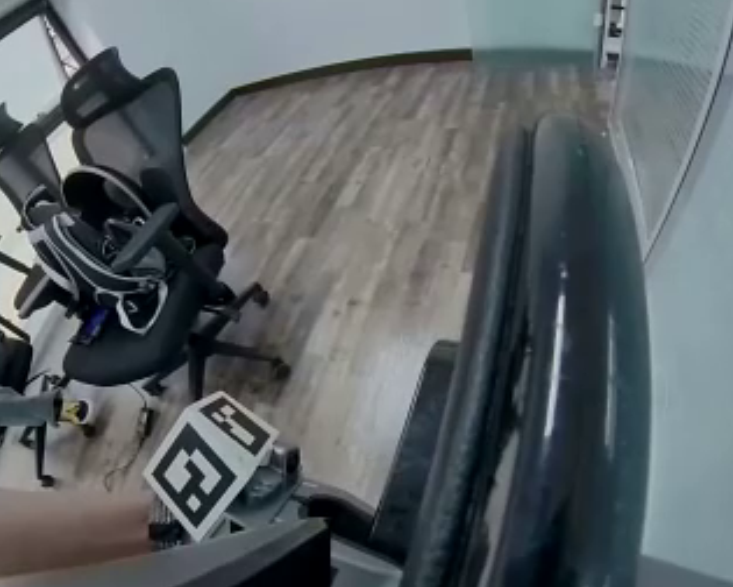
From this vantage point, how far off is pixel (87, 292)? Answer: 94.2 centimeters
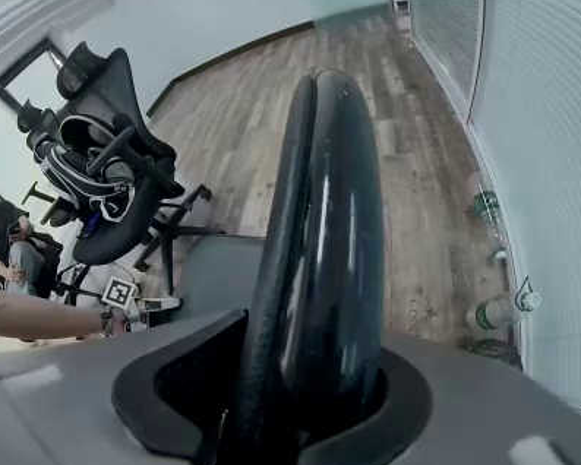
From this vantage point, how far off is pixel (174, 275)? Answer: 109.1 centimeters
